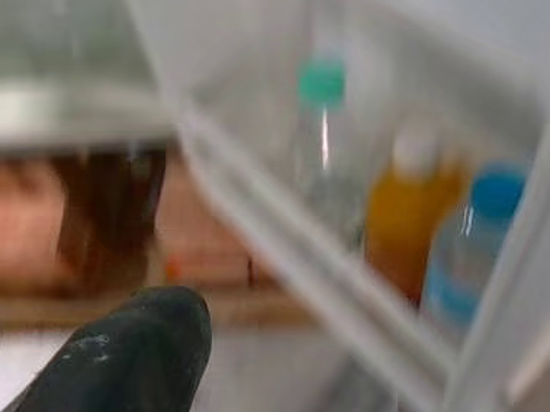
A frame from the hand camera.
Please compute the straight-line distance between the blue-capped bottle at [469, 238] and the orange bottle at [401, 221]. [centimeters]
6.4 centimeters
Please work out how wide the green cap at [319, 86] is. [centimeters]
2.9 centimeters
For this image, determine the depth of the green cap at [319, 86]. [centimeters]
36.6 centimeters
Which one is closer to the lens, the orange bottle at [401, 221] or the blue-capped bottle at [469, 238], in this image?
The blue-capped bottle
